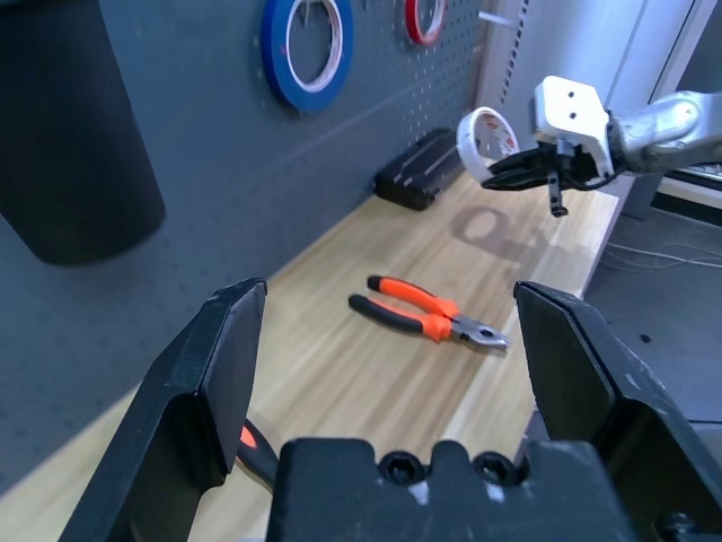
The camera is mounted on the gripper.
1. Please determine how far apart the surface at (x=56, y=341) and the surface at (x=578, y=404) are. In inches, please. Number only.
12.7
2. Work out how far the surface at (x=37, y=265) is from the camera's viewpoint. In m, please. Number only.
0.270
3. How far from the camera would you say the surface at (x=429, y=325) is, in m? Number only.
0.413
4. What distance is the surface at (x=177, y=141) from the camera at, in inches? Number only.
12.6
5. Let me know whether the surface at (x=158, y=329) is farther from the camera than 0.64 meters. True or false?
False.
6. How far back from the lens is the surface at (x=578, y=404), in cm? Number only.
9.0
